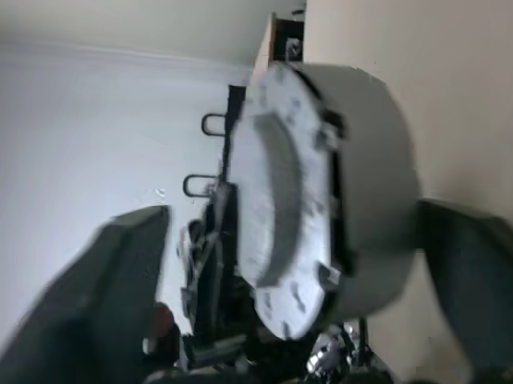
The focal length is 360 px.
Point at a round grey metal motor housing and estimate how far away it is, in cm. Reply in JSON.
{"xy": [332, 206], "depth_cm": 8.3}
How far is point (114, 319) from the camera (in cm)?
6.4
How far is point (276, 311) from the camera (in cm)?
11.5
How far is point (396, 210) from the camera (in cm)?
8.8
